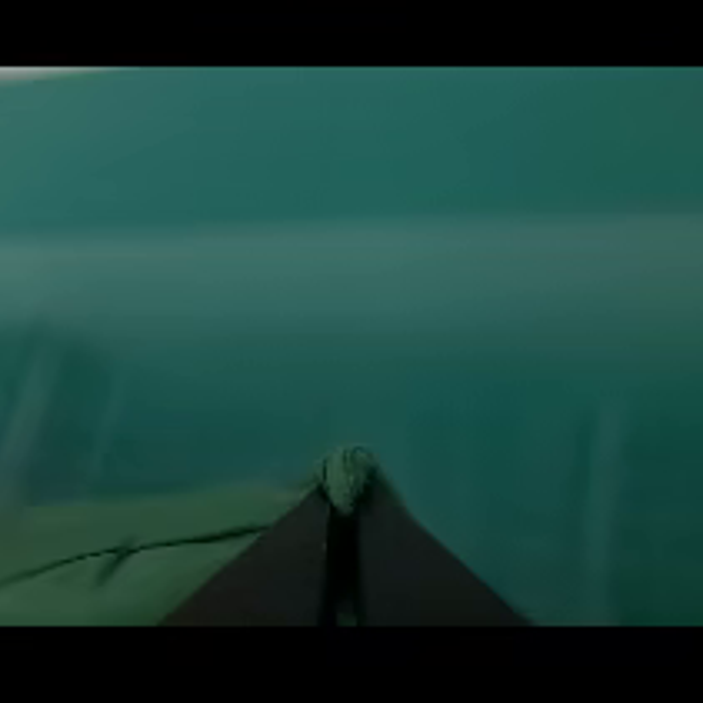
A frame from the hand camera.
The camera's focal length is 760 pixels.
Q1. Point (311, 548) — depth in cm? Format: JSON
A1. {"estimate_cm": 12.8}

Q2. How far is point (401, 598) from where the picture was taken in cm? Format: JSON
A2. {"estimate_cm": 11.1}

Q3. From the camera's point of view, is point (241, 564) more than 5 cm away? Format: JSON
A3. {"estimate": true}

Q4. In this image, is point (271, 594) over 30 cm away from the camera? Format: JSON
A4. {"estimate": false}

